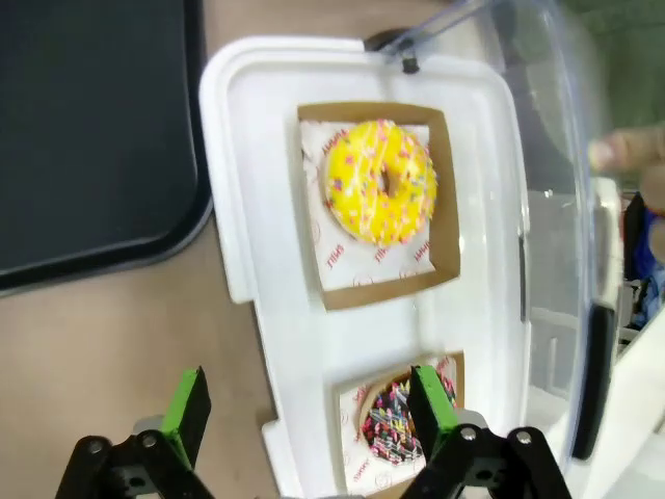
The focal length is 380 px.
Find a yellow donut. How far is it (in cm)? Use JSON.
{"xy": [379, 187], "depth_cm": 26.4}
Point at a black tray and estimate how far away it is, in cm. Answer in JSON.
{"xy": [105, 189], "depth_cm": 22.1}
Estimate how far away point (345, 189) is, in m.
0.255
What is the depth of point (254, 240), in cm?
26.0
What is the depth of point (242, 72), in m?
0.235
